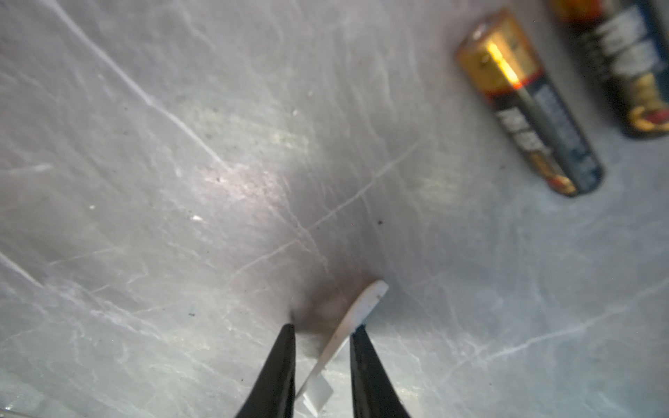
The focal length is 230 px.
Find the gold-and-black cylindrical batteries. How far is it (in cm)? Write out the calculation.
Pixel: (532, 108)
Opposite edges: (477, 25), (582, 194)
Span in pixels = sqrt((582 - 477)^2 + (194 - 25)^2) = 199 px
True span: about 4.4 cm
Depth = focal length * true span / span in pixels = 230 * 4.4 / 199 = 5.1 cm
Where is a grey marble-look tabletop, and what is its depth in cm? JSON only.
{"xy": [181, 181], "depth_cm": 7.2}
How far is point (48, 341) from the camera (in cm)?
12.0
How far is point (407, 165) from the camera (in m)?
0.064
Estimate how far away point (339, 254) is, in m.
0.080
